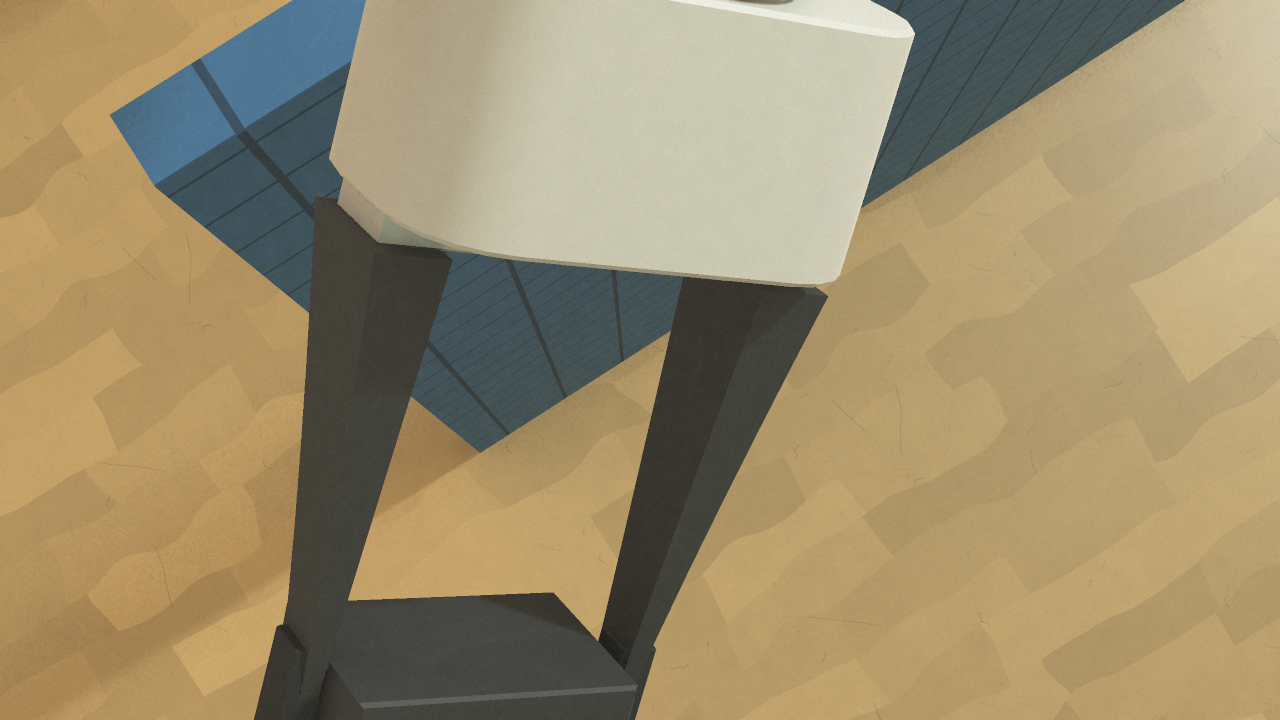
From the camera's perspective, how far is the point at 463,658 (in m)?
0.471

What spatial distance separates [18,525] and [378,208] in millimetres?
1250

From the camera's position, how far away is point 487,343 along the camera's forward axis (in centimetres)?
111.7

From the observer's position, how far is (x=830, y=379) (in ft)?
5.274

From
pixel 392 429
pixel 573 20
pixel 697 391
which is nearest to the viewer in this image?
pixel 573 20

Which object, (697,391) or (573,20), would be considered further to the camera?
(697,391)

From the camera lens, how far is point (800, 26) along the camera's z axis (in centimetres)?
41.8

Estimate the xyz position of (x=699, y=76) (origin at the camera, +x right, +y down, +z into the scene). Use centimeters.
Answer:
(1.0, -5.0, 41.2)

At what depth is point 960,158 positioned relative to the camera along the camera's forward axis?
162.2cm

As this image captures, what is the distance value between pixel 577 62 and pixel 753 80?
3.6 centimetres

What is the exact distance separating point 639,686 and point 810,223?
11.7cm

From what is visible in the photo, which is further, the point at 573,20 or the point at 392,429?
the point at 392,429

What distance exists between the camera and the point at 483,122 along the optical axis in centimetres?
40.0

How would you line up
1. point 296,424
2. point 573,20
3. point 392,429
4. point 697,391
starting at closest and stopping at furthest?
point 573,20
point 392,429
point 697,391
point 296,424

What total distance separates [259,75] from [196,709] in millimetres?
1110

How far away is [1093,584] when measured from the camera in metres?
1.594

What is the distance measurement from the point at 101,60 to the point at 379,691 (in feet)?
4.108

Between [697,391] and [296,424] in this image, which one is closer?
[697,391]

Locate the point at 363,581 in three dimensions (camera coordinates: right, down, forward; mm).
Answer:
(-188, 151, 1595)

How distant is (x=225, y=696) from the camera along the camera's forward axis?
158.7cm

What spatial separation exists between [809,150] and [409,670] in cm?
12.9

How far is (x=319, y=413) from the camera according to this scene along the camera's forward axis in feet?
1.448

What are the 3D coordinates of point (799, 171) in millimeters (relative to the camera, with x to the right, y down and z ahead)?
(29, -35, 431)
